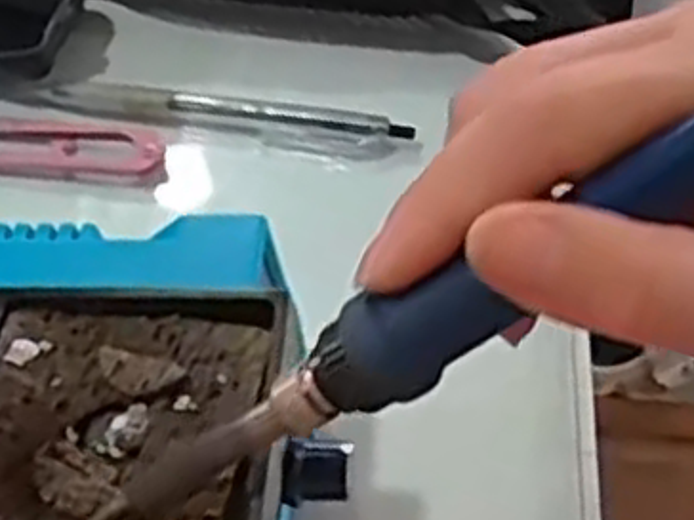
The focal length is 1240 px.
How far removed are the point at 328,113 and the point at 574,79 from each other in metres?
0.245

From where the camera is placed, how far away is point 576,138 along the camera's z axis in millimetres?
214

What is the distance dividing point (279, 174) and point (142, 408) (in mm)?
181

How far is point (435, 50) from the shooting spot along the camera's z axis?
0.480m

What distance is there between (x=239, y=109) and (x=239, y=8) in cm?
5.1

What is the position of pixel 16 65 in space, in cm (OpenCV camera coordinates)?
(-12.1, -7.1, 46.4)

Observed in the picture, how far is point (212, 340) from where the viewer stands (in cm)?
30.0

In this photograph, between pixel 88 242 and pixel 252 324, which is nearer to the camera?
pixel 252 324

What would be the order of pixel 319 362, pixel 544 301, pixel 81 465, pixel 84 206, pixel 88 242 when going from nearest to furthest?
pixel 544 301, pixel 319 362, pixel 81 465, pixel 88 242, pixel 84 206

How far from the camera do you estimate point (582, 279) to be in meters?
0.206

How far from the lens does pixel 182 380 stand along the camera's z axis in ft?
0.956

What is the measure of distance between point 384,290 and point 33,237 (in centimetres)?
13.6

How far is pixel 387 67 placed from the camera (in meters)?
0.482

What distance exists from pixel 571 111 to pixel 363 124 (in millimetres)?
244

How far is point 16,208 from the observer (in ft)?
1.492

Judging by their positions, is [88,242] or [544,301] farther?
[88,242]

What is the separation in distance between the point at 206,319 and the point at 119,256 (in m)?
0.040

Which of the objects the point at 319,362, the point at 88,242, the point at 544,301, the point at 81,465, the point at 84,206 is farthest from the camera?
the point at 84,206

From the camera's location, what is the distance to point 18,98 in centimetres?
46.9

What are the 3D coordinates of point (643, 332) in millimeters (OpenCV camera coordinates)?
(51, 12, 209)

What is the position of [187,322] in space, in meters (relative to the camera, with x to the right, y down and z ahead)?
(-0.038, 0.015, 0.303)

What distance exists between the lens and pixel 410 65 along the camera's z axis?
1.575 ft

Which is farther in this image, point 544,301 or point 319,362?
point 319,362
